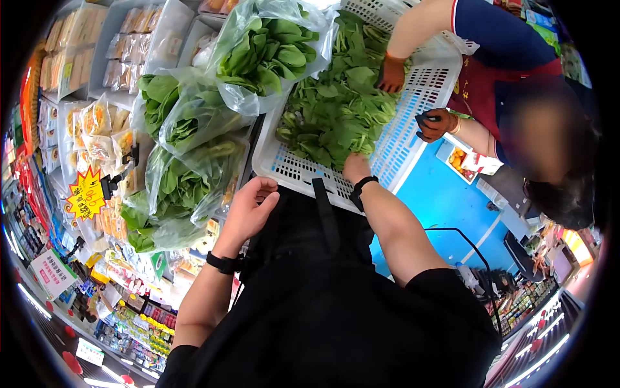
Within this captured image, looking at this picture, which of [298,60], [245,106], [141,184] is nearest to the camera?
[245,106]

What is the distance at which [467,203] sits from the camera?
5.667ft

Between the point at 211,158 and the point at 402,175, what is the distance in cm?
51.3

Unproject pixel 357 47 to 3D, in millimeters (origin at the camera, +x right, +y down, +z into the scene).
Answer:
(172, -456, 521)

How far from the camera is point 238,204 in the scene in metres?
0.37

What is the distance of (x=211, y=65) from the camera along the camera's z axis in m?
0.26

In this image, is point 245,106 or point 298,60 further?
point 298,60

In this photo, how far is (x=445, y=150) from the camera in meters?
1.36

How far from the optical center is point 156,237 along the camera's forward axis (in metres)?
0.41

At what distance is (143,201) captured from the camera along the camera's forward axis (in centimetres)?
39.2

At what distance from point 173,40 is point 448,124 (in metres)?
0.73

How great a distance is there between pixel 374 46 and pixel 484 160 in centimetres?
141.0

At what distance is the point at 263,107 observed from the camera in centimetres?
31.5

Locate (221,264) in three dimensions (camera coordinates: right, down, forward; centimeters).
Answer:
(-16.3, 15.2, 34.1)

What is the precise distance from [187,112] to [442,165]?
75.08 inches

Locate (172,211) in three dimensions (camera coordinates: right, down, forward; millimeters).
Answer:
(-363, 68, 450)

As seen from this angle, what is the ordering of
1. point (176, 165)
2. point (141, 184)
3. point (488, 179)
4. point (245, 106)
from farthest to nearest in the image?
point (488, 179) > point (141, 184) > point (176, 165) > point (245, 106)

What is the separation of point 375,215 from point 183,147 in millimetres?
438

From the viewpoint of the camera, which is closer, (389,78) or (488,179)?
(389,78)

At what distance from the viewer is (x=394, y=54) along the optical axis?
399 millimetres

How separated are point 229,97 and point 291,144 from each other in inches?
19.87

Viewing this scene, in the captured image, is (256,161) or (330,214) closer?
(330,214)

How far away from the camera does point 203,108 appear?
1.014 feet
